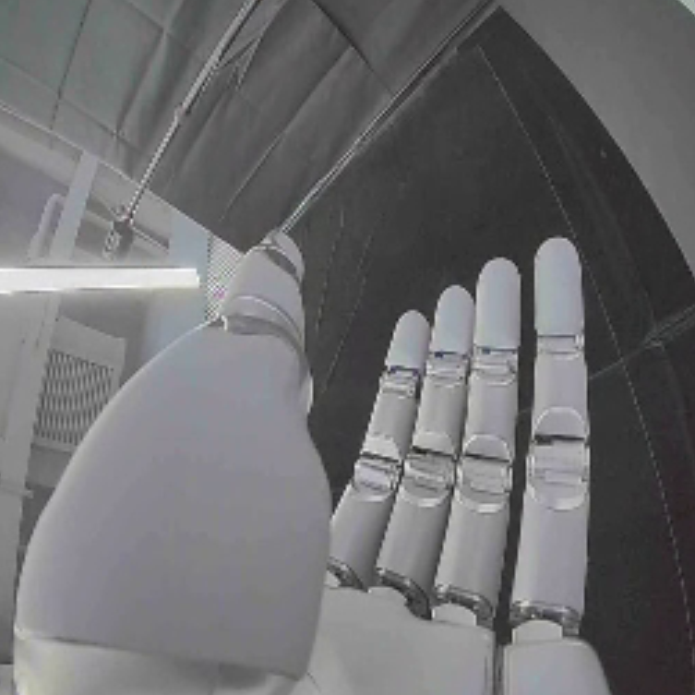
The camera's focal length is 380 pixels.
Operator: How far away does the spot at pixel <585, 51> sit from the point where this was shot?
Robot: about 14.3 inches
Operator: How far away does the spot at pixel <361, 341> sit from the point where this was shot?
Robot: about 37.7 inches
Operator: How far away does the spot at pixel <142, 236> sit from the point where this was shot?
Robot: about 75.9 inches
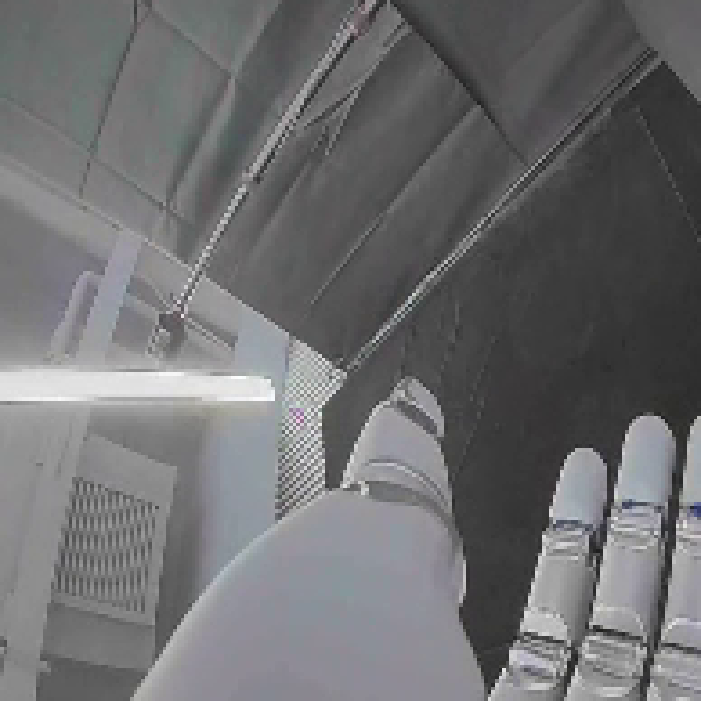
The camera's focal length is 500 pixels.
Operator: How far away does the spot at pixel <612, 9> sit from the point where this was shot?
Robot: about 35.0 inches
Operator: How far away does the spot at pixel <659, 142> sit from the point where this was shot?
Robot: about 33.0 inches
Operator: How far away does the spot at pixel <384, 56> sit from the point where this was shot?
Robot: about 38.0 inches
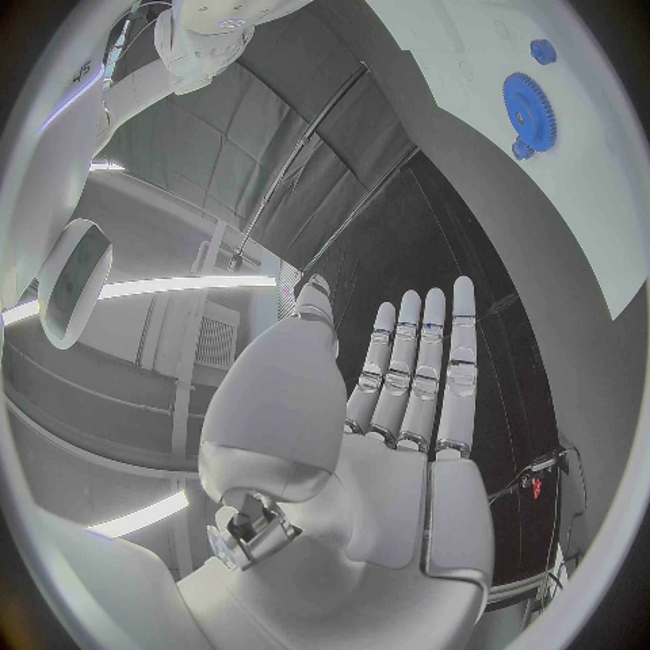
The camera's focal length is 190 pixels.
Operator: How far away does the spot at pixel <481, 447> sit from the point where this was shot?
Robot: about 21.0 inches
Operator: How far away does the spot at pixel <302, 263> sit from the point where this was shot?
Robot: about 51.7 inches
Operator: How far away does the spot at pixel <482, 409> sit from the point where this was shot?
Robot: about 22.0 inches
